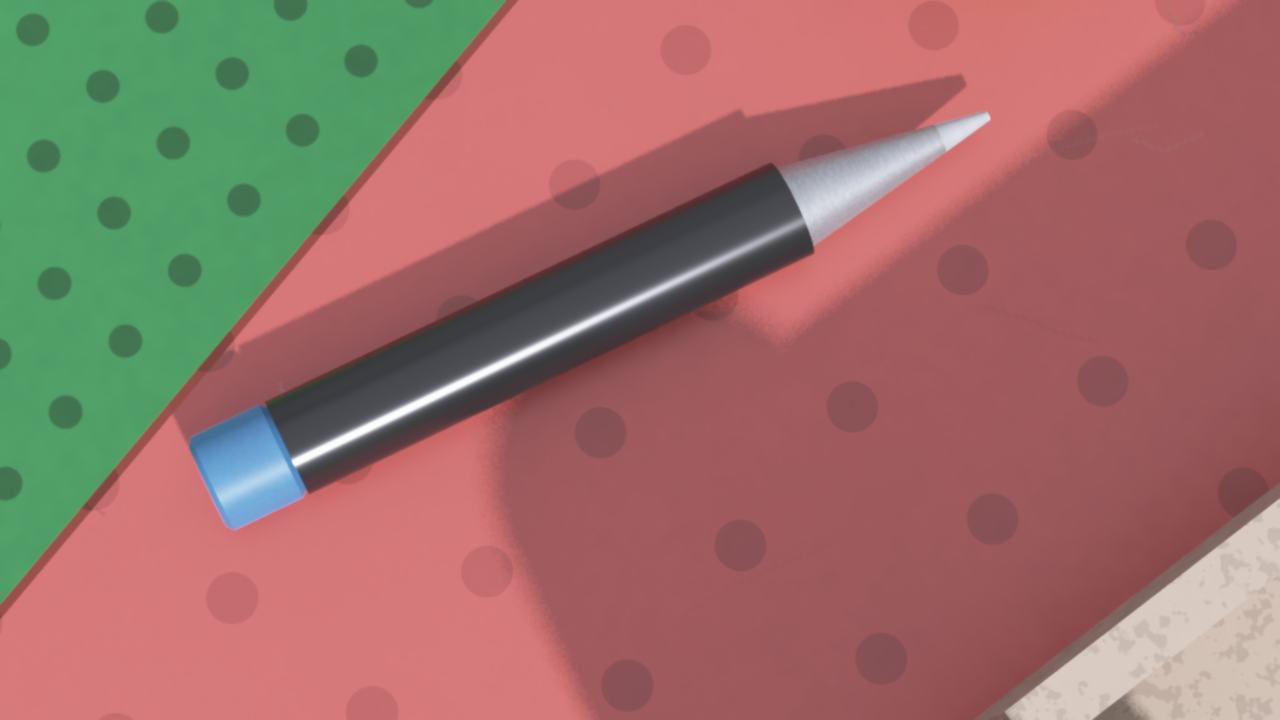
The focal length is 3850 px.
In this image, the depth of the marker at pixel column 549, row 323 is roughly 25 inches.
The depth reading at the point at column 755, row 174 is 25 inches.
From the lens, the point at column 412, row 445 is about 25 inches away.
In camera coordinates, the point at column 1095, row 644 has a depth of 22 inches.
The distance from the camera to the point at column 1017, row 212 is 26 inches.
